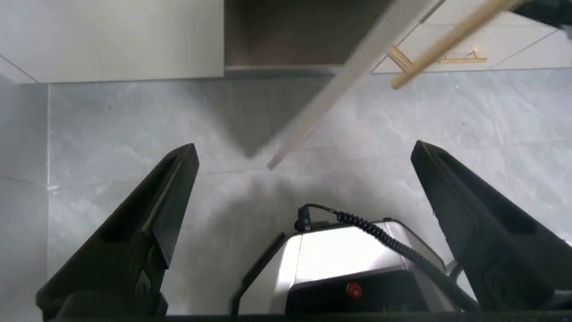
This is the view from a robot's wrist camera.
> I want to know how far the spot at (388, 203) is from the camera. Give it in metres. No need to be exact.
~0.86 metres
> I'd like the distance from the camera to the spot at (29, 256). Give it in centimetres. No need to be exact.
~62 centimetres
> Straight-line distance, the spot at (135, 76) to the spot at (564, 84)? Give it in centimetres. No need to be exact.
~150 centimetres
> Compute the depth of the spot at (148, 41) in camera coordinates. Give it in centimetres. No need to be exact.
~55 centimetres
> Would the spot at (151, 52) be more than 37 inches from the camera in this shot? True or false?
False
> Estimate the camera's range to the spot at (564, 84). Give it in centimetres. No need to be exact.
~111 centimetres
